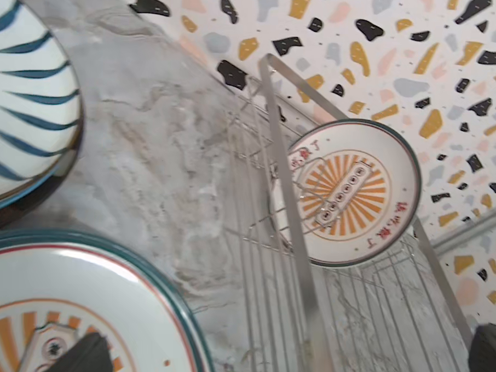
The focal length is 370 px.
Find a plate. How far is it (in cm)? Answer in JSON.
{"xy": [352, 161], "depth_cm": 45.0}
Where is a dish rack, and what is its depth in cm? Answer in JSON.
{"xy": [359, 337], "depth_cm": 46.9}
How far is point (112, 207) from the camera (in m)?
0.303
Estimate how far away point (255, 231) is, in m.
0.424
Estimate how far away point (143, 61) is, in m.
0.437
